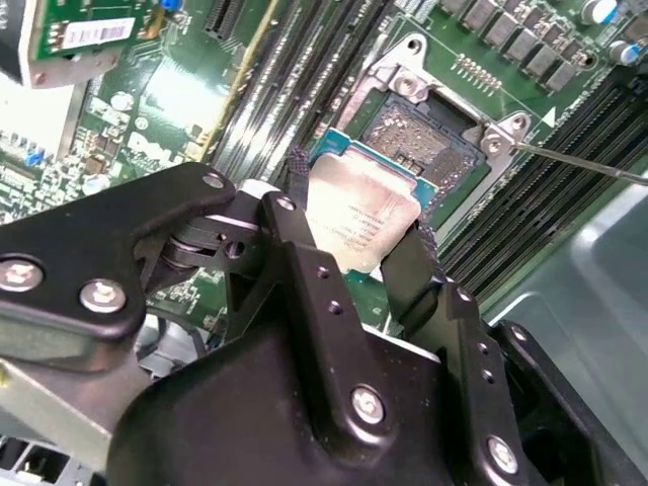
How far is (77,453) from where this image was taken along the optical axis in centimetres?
5.8

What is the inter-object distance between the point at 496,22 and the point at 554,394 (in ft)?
0.412

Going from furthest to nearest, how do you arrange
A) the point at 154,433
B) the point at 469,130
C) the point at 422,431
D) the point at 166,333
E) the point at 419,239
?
1. the point at 166,333
2. the point at 469,130
3. the point at 419,239
4. the point at 422,431
5. the point at 154,433

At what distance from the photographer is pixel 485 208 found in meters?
0.190

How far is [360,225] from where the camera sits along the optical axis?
148 mm

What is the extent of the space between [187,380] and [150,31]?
0.452 ft

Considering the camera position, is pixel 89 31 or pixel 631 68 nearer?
pixel 89 31

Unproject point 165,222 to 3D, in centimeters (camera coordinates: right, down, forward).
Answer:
(-3.3, -0.4, 8.4)

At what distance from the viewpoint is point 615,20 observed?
0.148 metres

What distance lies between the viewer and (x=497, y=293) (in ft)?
0.705

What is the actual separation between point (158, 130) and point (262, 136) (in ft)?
0.156

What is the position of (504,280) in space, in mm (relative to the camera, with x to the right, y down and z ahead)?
(96, 21, 211)

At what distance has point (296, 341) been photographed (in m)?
0.074

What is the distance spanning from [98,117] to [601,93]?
0.211 metres

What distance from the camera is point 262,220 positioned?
106mm

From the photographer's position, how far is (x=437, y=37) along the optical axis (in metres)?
0.154

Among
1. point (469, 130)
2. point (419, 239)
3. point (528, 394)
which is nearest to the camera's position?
point (528, 394)

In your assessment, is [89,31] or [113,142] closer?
[89,31]

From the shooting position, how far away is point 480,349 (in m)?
0.092

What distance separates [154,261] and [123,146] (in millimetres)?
118

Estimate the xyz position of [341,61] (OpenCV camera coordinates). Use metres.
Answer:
(0.008, -0.071, 0.158)

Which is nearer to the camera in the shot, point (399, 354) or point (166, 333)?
point (399, 354)
